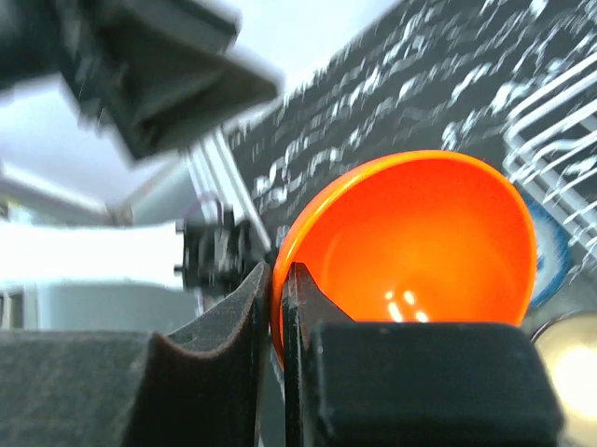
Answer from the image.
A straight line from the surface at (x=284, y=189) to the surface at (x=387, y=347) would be 0.536m long.
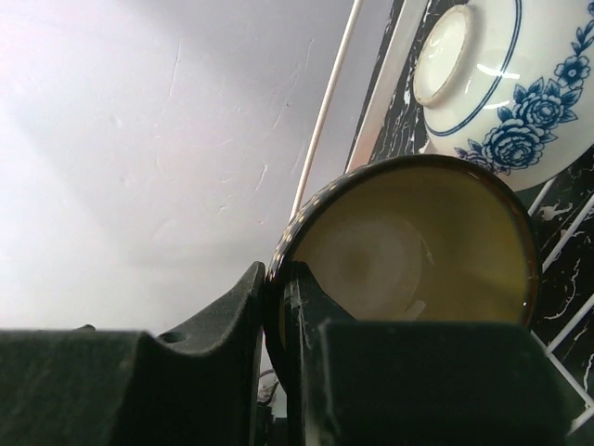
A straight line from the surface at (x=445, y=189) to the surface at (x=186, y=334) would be 0.122m long.
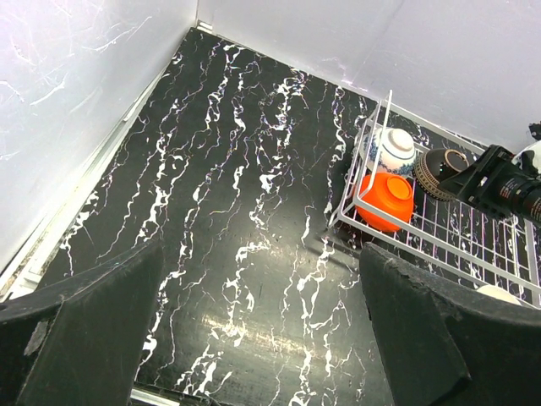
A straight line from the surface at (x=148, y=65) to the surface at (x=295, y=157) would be 0.331m long.
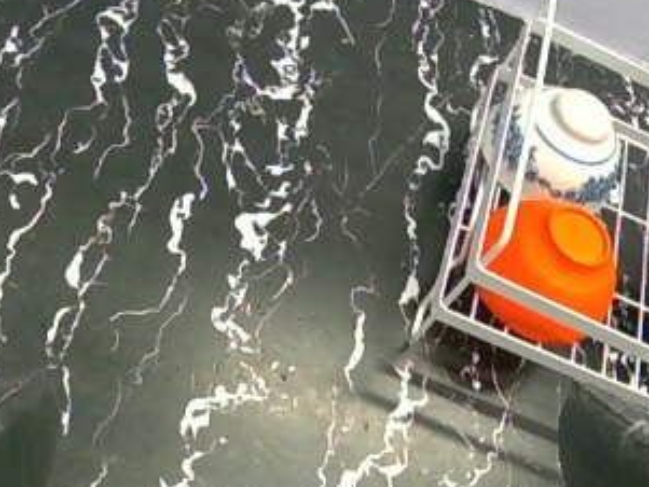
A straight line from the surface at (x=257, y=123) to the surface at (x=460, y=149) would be 0.179m long.
